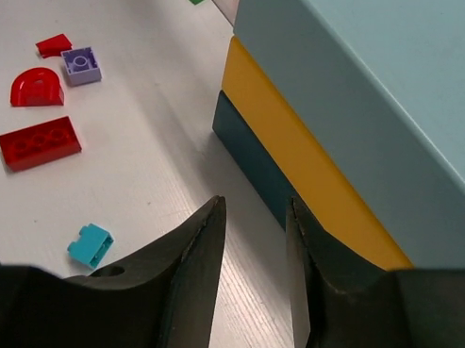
Relative to the camera, the red lego near (32, 146) sits at a depth of thirty-five centimetres.
The red lego near (32, 146) is approximately four centimetres in width.
